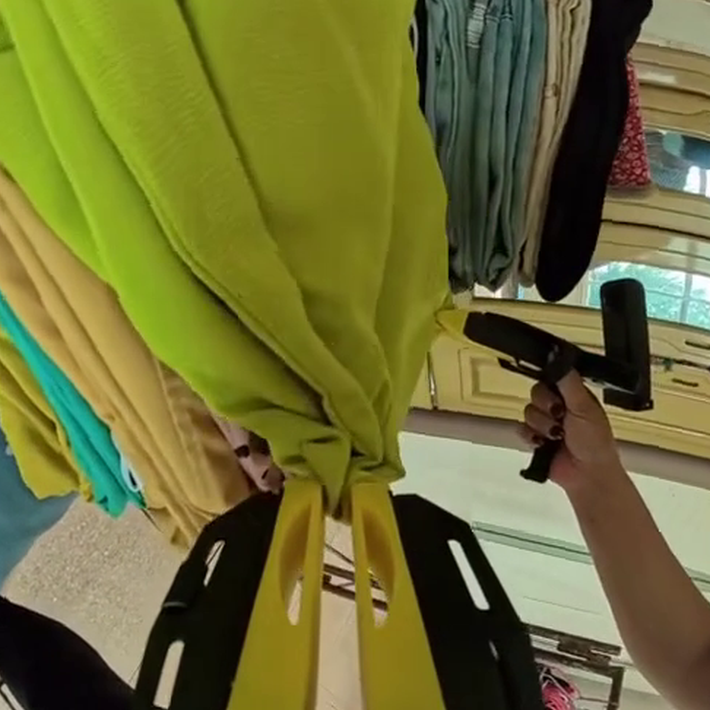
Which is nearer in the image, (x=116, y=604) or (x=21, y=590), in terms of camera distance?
(x=21, y=590)

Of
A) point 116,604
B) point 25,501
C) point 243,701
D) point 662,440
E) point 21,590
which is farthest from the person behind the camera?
point 662,440

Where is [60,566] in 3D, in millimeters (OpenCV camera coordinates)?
(-674, 420, 690)

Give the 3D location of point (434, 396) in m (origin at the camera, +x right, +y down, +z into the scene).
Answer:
(0.287, 0.142, 1.482)

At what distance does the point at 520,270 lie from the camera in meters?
0.41

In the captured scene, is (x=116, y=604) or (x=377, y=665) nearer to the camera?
(x=377, y=665)

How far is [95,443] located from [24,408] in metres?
0.04

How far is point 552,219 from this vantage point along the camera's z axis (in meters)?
0.38

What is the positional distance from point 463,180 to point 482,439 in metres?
1.13

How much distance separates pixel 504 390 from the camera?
1320 mm

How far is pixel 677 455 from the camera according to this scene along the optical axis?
116.7 cm

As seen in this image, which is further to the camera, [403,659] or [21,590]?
[21,590]

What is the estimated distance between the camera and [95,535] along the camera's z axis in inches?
30.96

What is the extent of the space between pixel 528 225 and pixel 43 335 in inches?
15.38

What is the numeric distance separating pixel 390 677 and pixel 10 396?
22.5cm

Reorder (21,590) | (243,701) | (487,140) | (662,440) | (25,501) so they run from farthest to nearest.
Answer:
1. (662,440)
2. (21,590)
3. (487,140)
4. (25,501)
5. (243,701)

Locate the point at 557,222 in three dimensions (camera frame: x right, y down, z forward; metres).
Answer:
(0.189, -0.138, 0.374)

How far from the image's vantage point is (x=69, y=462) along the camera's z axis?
0.689 feet

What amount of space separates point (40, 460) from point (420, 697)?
9.72 inches

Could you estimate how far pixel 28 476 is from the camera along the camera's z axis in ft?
0.64

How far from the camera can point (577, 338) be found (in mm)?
1165

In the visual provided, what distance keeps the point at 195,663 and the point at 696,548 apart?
2.07m

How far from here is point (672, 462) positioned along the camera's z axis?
1161 millimetres
